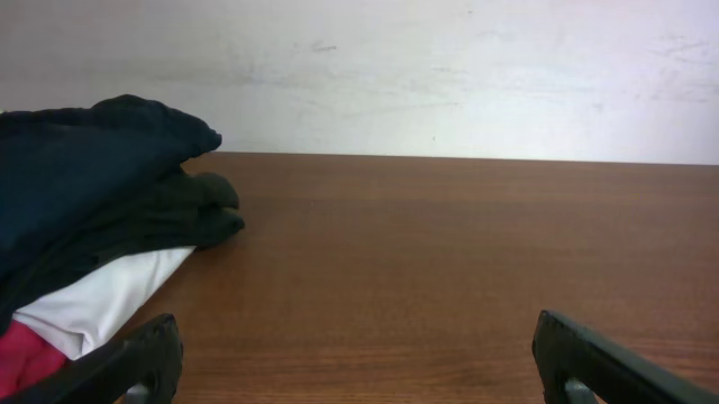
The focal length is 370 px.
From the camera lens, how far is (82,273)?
0.27m

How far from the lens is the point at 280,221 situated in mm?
446

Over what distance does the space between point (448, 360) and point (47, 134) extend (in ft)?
1.15

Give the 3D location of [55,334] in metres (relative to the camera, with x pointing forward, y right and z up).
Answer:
(0.259, -0.220, -0.095)

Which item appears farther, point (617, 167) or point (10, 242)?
point (617, 167)

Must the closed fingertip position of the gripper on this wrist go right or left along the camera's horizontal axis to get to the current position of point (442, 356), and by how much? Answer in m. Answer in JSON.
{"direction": "right", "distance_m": 0.065}

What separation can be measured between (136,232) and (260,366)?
0.15 meters

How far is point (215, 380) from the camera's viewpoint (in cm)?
26.2

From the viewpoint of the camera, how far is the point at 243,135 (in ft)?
2.00

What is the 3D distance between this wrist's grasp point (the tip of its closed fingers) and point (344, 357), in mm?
208

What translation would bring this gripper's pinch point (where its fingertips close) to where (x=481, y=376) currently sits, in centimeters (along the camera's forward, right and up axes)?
(17.9, 9.2, -9.8)

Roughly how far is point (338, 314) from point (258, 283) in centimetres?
8.7

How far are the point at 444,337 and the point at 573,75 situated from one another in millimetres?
492

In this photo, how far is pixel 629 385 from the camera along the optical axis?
63 millimetres

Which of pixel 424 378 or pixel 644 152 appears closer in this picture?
pixel 424 378

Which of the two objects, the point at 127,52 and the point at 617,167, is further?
the point at 617,167

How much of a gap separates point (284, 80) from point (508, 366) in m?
0.49

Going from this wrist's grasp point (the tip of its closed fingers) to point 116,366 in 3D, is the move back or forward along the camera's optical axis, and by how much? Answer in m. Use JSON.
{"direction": "back", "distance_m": 0.025}

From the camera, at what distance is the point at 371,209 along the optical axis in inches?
18.92

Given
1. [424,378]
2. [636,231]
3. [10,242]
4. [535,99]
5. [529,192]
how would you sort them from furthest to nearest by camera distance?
[535,99] → [529,192] → [636,231] → [424,378] → [10,242]

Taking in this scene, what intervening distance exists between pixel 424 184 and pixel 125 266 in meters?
0.39

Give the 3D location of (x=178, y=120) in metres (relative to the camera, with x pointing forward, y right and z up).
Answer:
(0.344, -0.174, 0.078)

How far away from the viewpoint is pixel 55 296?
266 mm

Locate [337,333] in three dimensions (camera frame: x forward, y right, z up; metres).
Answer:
(0.304, -0.020, -0.109)

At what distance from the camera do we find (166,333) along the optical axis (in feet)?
0.29

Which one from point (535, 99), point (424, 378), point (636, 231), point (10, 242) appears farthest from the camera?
point (535, 99)

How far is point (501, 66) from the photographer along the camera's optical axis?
0.56 metres
